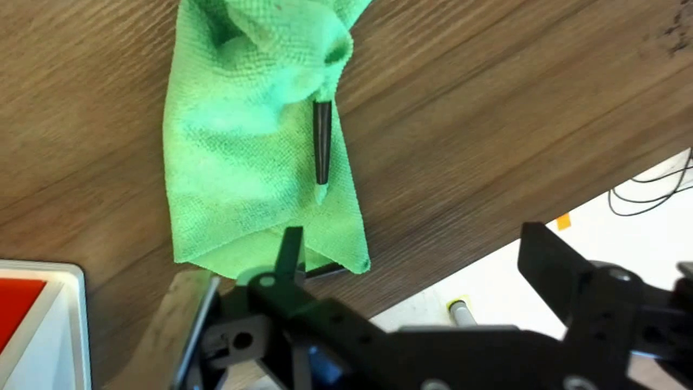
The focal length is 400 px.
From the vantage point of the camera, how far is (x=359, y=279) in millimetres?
296

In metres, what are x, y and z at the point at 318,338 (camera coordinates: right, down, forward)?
(-0.006, 0.030, 0.085)

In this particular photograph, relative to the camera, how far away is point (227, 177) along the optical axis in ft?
0.735

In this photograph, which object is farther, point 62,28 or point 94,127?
point 94,127

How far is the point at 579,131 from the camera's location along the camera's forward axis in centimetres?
26.0

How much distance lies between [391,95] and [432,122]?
32mm

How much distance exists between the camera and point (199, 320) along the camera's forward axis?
9.6cm

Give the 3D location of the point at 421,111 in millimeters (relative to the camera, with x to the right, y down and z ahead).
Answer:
(44, -50, 236)

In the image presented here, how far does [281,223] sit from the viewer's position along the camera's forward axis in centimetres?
25.0

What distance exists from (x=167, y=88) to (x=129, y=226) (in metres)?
0.096

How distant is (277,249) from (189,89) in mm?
113

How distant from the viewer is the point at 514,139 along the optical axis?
10.06 inches

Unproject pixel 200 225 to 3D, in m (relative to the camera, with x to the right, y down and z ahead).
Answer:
(-0.087, 0.017, 0.235)

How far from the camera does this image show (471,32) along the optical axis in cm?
21.7

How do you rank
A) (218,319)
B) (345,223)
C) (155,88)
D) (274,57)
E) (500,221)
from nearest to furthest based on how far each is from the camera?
(218,319), (274,57), (155,88), (345,223), (500,221)

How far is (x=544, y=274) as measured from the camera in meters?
0.143

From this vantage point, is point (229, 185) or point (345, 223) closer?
point (229, 185)

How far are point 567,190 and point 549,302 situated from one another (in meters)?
0.174

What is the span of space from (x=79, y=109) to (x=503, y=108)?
23.9 centimetres

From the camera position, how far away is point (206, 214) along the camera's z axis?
234 mm

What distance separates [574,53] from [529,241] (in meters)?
0.143

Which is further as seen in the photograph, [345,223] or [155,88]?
[345,223]

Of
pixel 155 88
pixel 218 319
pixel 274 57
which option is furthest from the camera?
pixel 155 88
